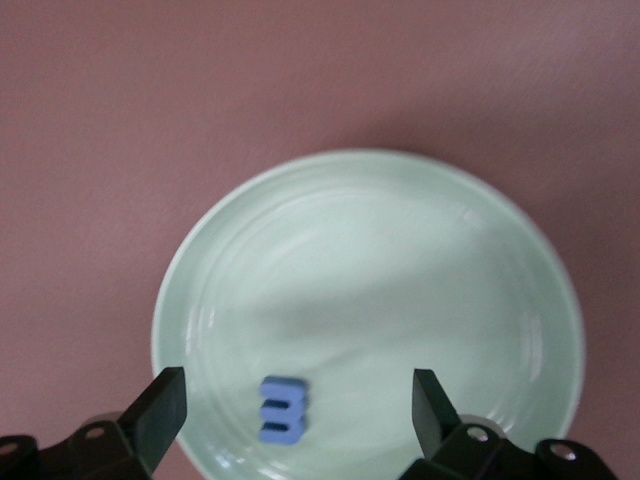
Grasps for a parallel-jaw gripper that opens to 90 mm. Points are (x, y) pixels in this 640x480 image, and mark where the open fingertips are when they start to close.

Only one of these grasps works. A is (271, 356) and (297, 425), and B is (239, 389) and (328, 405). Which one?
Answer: B

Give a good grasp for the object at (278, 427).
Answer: [[242, 401], [325, 413]]

